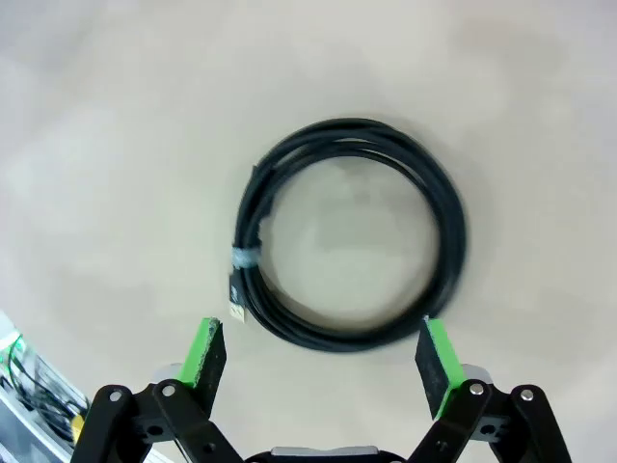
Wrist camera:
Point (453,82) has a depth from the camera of 19 cm.
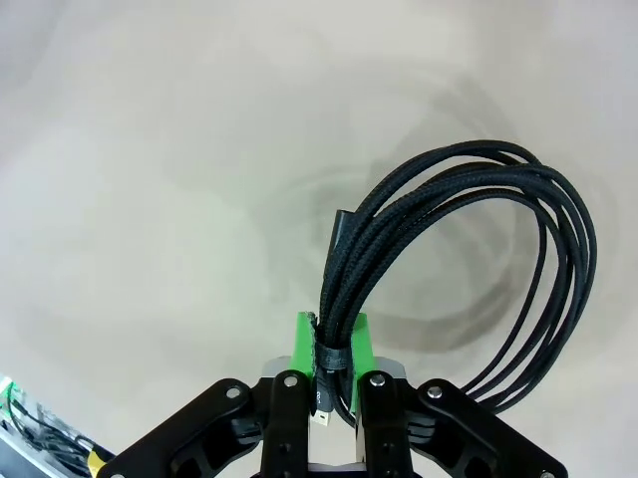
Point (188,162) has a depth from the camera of 18 cm.
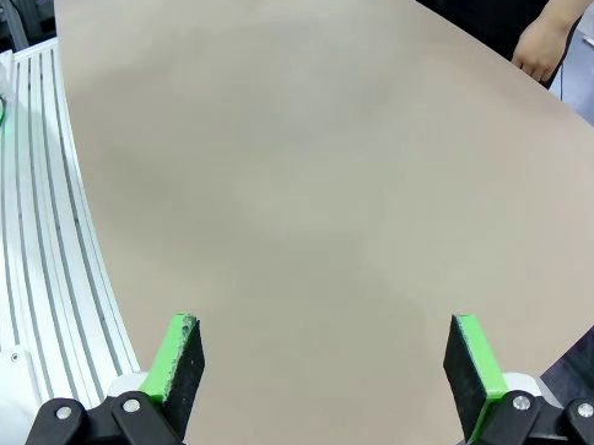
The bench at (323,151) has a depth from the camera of 45 cm.
